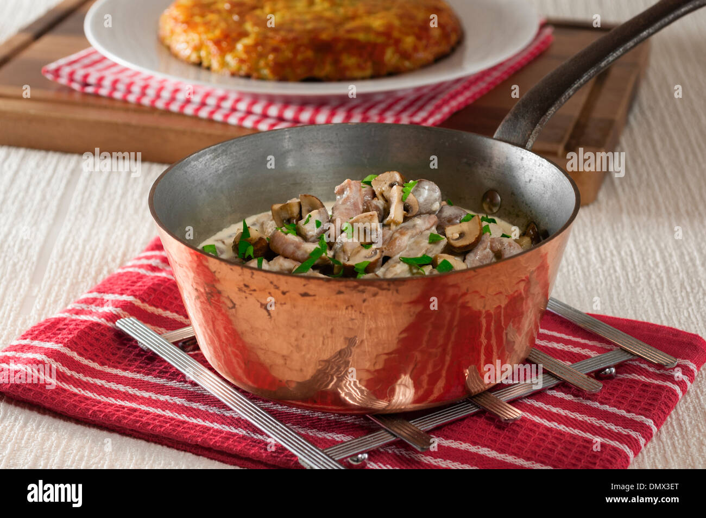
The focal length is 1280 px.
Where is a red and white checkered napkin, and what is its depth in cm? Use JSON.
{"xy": [282, 113], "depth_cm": 90.5}
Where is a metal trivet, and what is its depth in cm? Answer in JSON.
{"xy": [395, 422], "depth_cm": 55.5}
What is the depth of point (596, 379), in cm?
60.2
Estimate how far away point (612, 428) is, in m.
0.566
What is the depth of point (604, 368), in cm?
60.3
